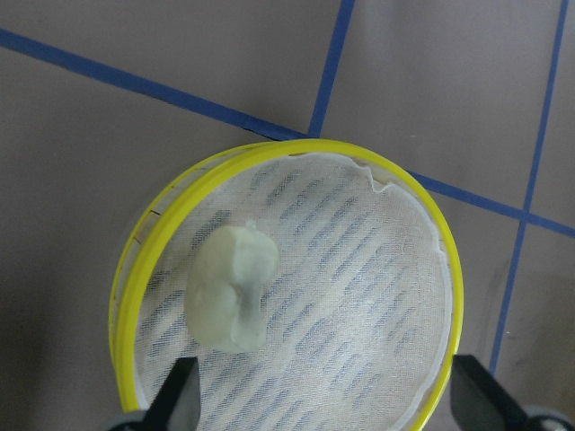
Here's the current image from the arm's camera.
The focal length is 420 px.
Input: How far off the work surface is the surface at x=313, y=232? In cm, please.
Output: 3.0 centimetres
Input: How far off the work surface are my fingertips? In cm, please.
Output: 12.7 centimetres
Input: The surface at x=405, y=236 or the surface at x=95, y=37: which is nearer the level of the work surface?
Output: the surface at x=95, y=37
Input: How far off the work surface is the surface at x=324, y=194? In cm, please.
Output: 3.2 centimetres
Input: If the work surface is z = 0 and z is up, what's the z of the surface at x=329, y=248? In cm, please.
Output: 2.9 centimetres
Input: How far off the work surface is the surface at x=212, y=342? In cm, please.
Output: 3.0 centimetres
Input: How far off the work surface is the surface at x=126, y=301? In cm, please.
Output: 5.9 centimetres
